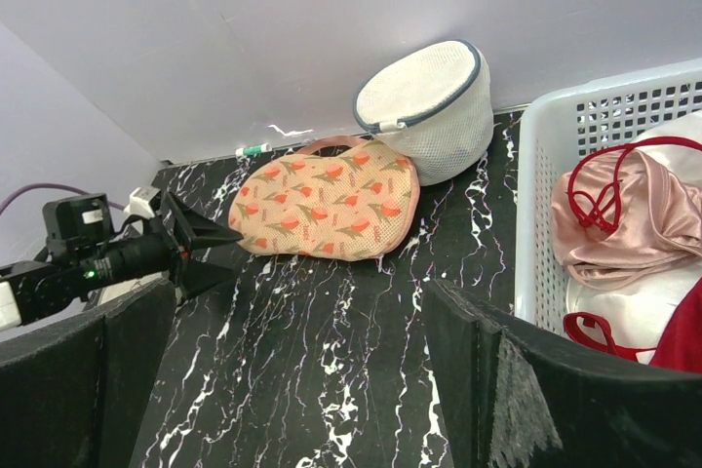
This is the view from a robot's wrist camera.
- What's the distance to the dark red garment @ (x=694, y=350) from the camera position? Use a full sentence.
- The distance from the camera to the dark red garment @ (x=694, y=350) is 11.5 in.
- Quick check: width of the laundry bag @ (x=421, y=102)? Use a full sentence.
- The laundry bag @ (x=421, y=102) is roughly 5.8 in across.
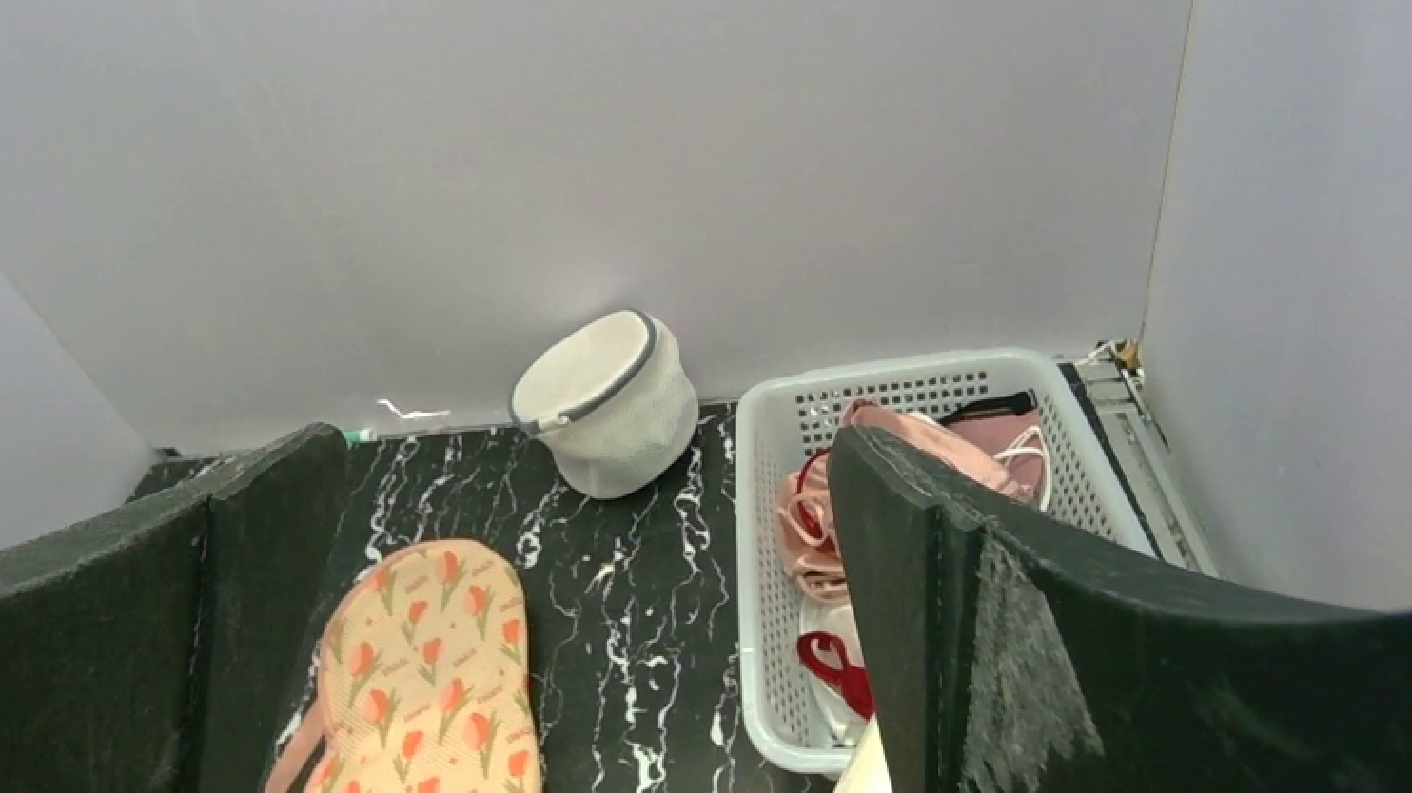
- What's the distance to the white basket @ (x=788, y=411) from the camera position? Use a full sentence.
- The distance from the camera to the white basket @ (x=788, y=411) is 29.0 in.
